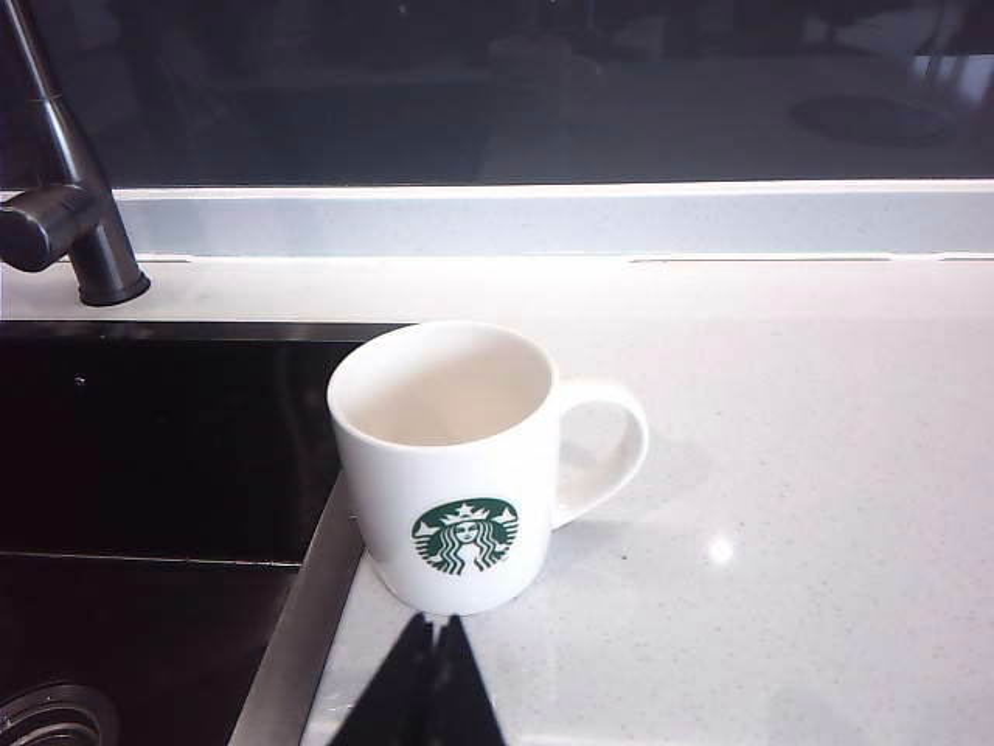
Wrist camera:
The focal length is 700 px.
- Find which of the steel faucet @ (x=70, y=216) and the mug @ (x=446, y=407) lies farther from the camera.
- the steel faucet
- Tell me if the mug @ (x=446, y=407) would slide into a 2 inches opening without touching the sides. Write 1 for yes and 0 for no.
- 0
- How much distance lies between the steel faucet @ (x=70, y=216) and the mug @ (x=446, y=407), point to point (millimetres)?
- 319 millimetres
